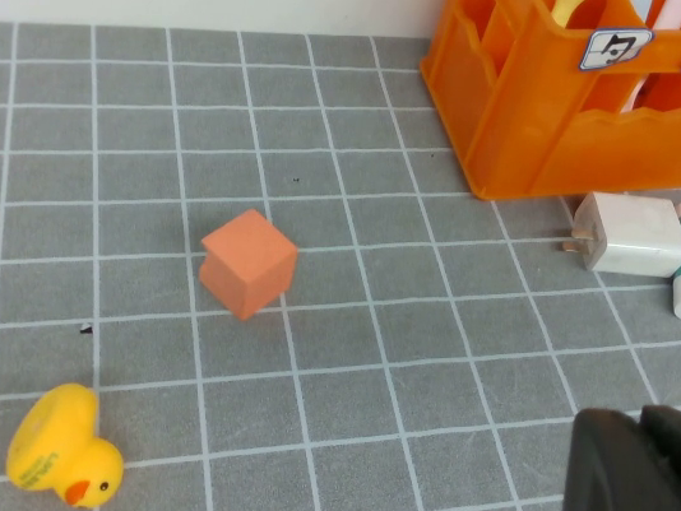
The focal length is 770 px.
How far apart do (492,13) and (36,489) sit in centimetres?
34.8

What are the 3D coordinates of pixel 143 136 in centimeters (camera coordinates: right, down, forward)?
(-12.1, -7.3, 47.6)

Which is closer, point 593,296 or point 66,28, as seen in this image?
point 593,296

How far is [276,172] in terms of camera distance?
47.8 centimetres

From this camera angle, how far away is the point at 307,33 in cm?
56.8

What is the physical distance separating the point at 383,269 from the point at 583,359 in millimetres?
123

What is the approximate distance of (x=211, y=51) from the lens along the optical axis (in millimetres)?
536

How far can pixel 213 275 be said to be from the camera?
40.2 cm

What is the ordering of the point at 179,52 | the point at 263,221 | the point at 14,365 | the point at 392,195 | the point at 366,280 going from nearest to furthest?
the point at 14,365, the point at 263,221, the point at 366,280, the point at 392,195, the point at 179,52

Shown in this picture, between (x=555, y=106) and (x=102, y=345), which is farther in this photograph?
(x=555, y=106)

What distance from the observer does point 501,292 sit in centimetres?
45.3

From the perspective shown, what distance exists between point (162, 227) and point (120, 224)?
23mm

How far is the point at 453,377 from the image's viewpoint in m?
0.411

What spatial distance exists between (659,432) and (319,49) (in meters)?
0.493

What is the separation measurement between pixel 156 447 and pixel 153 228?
13.2cm

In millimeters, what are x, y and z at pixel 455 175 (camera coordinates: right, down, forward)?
(75, -53, 506)

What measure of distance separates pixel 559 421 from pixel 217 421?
0.179 meters

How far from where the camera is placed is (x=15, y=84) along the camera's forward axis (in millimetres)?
483

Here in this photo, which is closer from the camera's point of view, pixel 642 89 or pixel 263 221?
pixel 263 221

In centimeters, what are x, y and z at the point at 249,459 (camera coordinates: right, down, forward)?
(-4.3, 9.7, 36.2)

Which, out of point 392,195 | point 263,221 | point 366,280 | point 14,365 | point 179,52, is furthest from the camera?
point 179,52

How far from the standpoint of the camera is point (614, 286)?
0.473m

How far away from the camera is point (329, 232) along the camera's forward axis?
1.498ft
